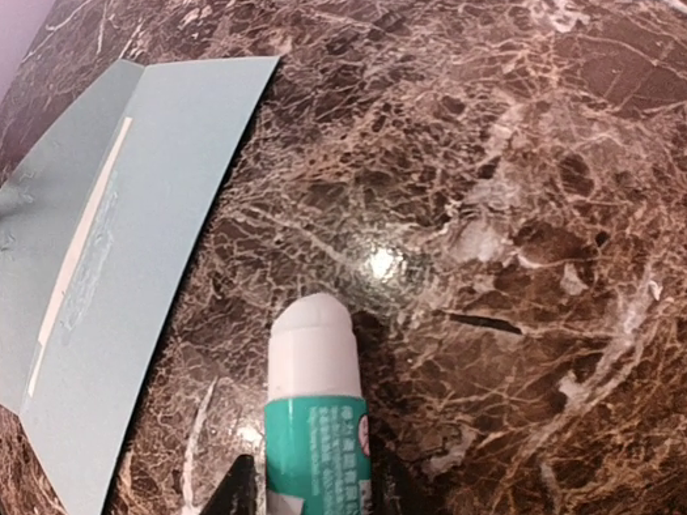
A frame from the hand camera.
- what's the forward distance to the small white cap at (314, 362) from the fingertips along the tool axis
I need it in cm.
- 1.1cm.
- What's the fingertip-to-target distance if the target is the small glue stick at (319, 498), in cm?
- 1.5cm.
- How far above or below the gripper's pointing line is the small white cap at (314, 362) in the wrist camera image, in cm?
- 2.5cm up.
